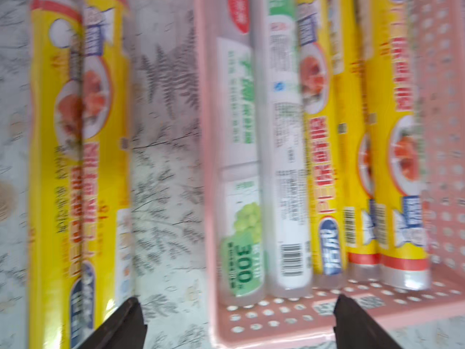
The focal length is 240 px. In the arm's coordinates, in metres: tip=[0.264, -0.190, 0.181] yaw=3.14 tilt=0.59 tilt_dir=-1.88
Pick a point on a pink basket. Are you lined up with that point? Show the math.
Pink basket: at (278, 323)
Spot straight below the gripper: (217, 242)
Error right in the picture: about 0.048 m
Error up in the picture: about -0.060 m
Picture right, in the arm's axes = (cos(yaw), sin(yaw)) = (cos(3.14), sin(3.14)) = (-1.000, 0.002)
Picture up, in the arm's axes = (-sin(yaw), cos(yaw)) = (-0.002, -1.000)
Move = error right * picture right + error up * picture up = 0.048 * (-1.000, 0.002) + (-0.060) * (-0.002, -1.000) = (-0.048, 0.060) m
Target = tip + move = (0.264, -0.190) + (-0.048, 0.060) = (0.216, -0.130) m
Length of the move = sqrt((-0.048)^2 + 0.060^2) = 0.077 m
Lined up (within 0.02 m)? 0.077 >= 0.02, so no
